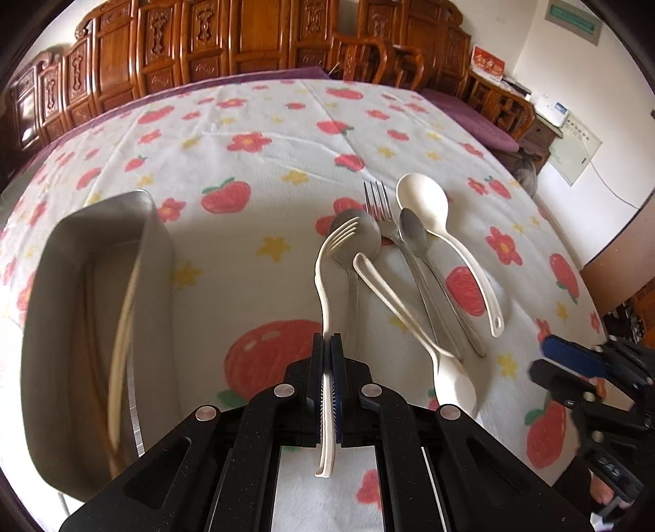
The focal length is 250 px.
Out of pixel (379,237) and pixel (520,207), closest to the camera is pixel (379,237).
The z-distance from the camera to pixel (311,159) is 0.263 m.
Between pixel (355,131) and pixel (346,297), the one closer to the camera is pixel (346,297).
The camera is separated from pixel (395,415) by 0.065 m.
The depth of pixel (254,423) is 0.061 m.
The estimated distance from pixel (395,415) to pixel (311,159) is 0.267 m.
